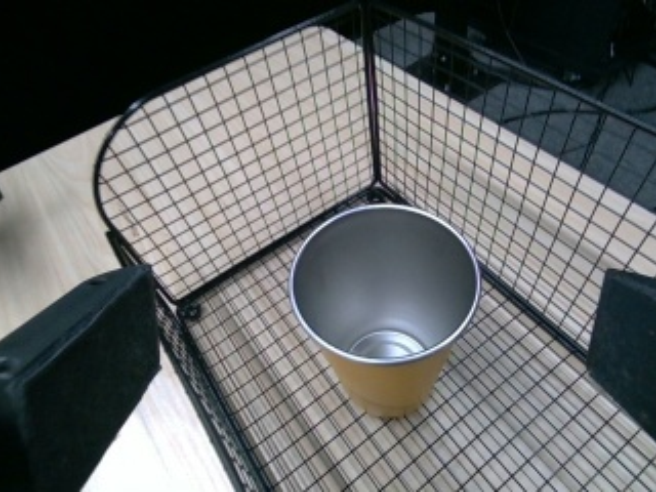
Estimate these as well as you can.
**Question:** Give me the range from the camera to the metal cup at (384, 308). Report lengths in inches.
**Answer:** 11.6 in

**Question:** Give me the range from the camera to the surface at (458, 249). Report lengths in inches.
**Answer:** 8.3 in

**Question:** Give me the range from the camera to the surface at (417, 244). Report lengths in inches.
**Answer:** 9.4 in

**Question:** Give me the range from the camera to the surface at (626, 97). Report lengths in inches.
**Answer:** 58.3 in

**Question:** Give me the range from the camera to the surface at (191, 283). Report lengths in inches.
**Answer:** 13.8 in

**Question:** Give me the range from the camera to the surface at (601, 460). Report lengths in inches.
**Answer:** 9.7 in

